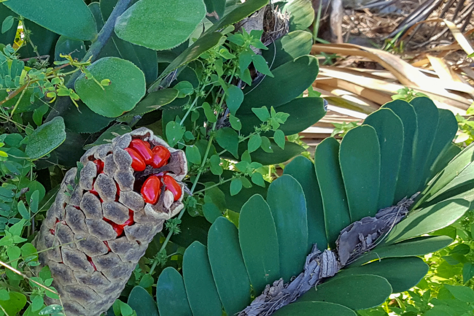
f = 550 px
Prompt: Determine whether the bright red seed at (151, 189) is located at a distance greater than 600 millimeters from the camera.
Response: no

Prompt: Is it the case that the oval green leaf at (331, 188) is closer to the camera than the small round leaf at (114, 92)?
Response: no

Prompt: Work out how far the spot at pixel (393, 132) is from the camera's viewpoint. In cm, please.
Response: 45.4 centimeters

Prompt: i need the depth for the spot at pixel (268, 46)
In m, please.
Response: 0.518 meters

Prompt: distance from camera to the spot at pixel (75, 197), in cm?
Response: 37.2 centimeters

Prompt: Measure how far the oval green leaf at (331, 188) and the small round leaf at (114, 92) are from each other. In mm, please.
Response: 191 millimeters

